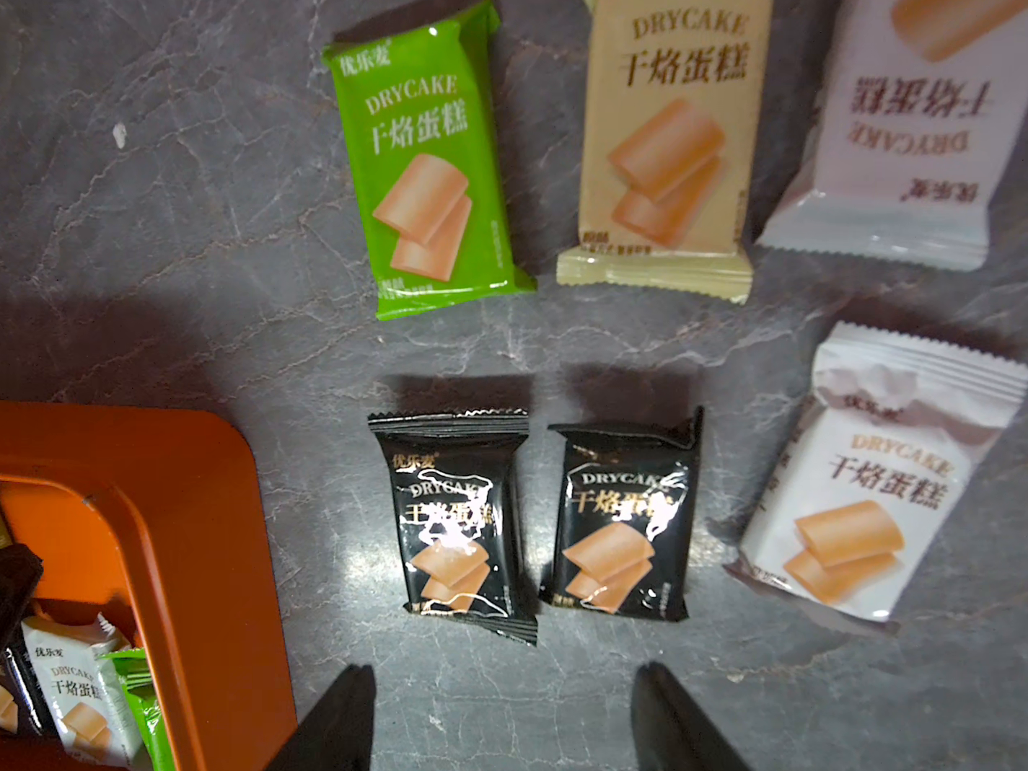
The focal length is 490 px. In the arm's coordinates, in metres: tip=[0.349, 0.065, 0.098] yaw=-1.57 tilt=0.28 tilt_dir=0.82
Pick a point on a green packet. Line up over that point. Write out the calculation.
Green packet: at (412, 81)
Where the gripper would land: (549, 498)
Gap right in the picture ≈ -0.041 m
Gap up in the picture ≈ 0.122 m
Picture right, in the arm's axes = (cos(yaw), sin(yaw)) = (cos(-1.57), sin(-1.57)) = (0.001, -1.000)
Picture up, in the arm's axes = (-sin(yaw), cos(yaw)) = (1.000, 0.001)
Move = gap right × picture right + gap up × picture up = -0.041 × (0.001, -1.000) + 0.122 × (1.000, 0.001) = (0.122, 0.041) m
Target = tip + move = (0.349, 0.065) + (0.122, 0.041) = (0.471, 0.106) m
Length of the move = √(0.122² + 0.041²) = 0.129 m
Already lined up (within 0.02 m)? 0.129 ≥ 0.02, so no
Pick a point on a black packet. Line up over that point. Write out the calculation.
Black packet: at (628, 493)
Where the gripper would land: (549, 498)
Gap right in the picture ≈ 0.026 m
Gap up in the picture ≈ 0.012 m
Picture right, in the arm's axes = (cos(yaw), sin(yaw)) = (cos(-1.57), sin(-1.57)) = (0.001, -1.000)
Picture up, in the arm's axes = (-sin(yaw), cos(yaw)) = (1.000, 0.001)
Move = gap right × picture right + gap up × picture up = 0.026 × (0.001, -1.000) + 0.012 × (1.000, 0.001) = (0.012, -0.026) m
Target = tip + move = (0.349, 0.065) + (0.012, -0.026) = (0.361, 0.039) m
Length of the move = √(0.012² + (-0.026)²) = 0.029 m
Already lined up (within 0.02 m)? 0.029 ≥ 0.02, so no
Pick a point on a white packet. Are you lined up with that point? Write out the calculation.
White packet: at (912, 406)
Where the gripper would land: (549, 498)
Gap right in the picture ≈ 0.103 m
Gap up in the picture ≈ 0.042 m
Picture right, in the arm's axes = (cos(yaw), sin(yaw)) = (cos(-1.57), sin(-1.57)) = (0.001, -1.000)
Picture up, in the arm's axes = (-sin(yaw), cos(yaw)) = (1.000, 0.001)
Move = gap right × picture right + gap up × picture up = 0.103 × (0.001, -1.000) + 0.042 × (1.000, 0.001) = (0.042, -0.103) m
Target = tip + move = (0.349, 0.065) + (0.042, -0.103) = (0.391, -0.038) m
Length of the move = √(0.042² + (-0.103)²) = 0.111 m
Lined up (within 0.02 m)? 0.111 ≥ 0.02, so no
